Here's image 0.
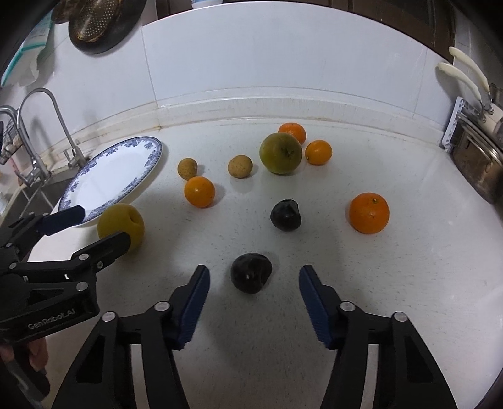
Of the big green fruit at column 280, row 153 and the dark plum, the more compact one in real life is the dark plum.
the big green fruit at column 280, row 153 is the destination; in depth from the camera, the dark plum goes farther
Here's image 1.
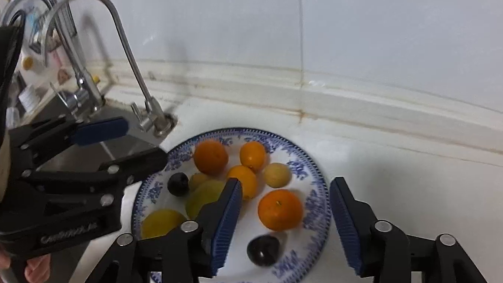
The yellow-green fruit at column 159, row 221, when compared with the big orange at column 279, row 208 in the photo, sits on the left.
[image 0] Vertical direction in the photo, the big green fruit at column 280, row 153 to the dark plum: down.
